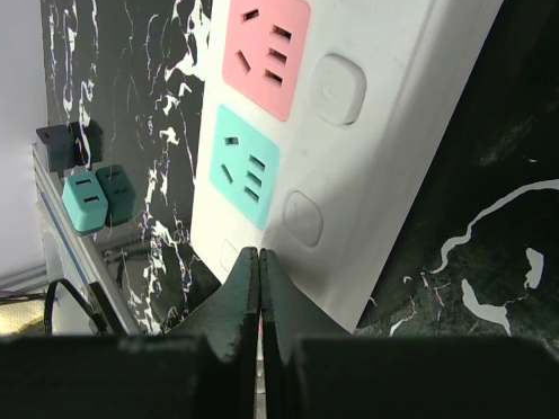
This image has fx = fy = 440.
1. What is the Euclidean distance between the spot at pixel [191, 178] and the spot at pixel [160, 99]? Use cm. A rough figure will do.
I'd say 5 centimeters.
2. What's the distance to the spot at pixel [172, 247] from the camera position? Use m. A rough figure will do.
Estimated at 0.29 meters.
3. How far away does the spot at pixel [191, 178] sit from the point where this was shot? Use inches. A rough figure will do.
The spot at pixel [191, 178] sits about 10 inches away.
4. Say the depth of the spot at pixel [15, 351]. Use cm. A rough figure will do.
Close to 3 centimeters.
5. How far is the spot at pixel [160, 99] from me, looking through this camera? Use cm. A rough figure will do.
25 centimeters.
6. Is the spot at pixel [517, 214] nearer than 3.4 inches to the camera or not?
no
